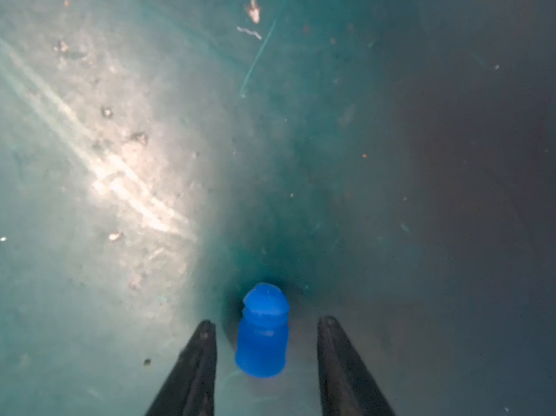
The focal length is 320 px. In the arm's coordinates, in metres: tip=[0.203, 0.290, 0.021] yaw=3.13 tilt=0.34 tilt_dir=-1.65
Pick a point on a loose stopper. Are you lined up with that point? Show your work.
Loose stopper: pixel (260, 333)
Spot straight below the gripper: (262, 341)
Gap right in the image ≈ 0.000 m
Gap up in the image ≈ 0.004 m
Image right, in the arm's axes = (cos(yaw), sin(yaw)) = (cos(3.13), sin(3.13)) = (-1.000, 0.012)
Image up, in the arm's axes = (-sin(yaw), cos(yaw)) = (-0.012, -1.000)
Move = gap right × image right + gap up × image up = 0.000 × (-1.000, 0.012) + 0.004 × (-0.012, -1.000) = (0.000, -0.004) m
Goal = tip + move = (0.203, 0.290) + (0.000, -0.004) = (0.203, 0.286) m
Distance to move = √(0.000² + (-0.004)²) = 0.004 m
Lined up (within 0.02 m)? 0.004 < 0.02, so yes
